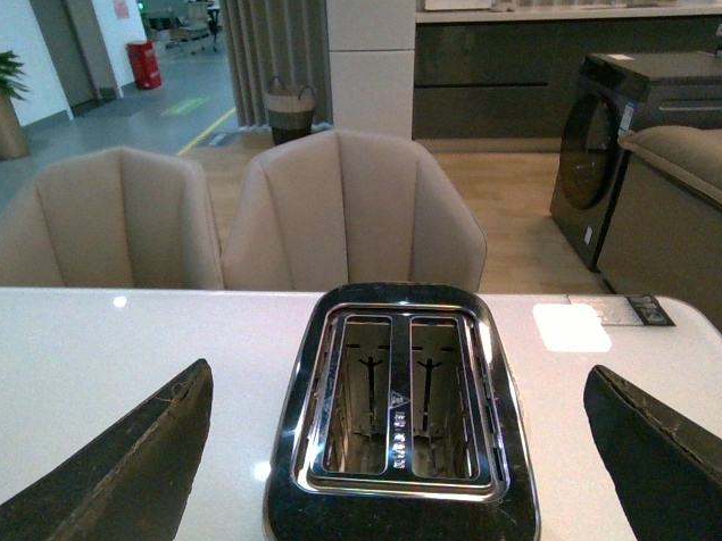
Q: Can you tell how far the white card at (570, 326) is from the camera (metres)?
A: Around 0.661 m
Q: Can you tell how far the surface at (417, 265) is from the camera (metres)?
A: Around 0.932 m
Q: Can you tell how far the surface at (118, 447) is from the camera (metres)?
A: Around 0.071 m
Q: Can you tell how far the surface at (669, 343) is from the camera (metres)?
A: Around 0.628 m
Q: Can you tell how far the surface at (382, 241) is from the camera (metres)?
A: Around 0.931 m
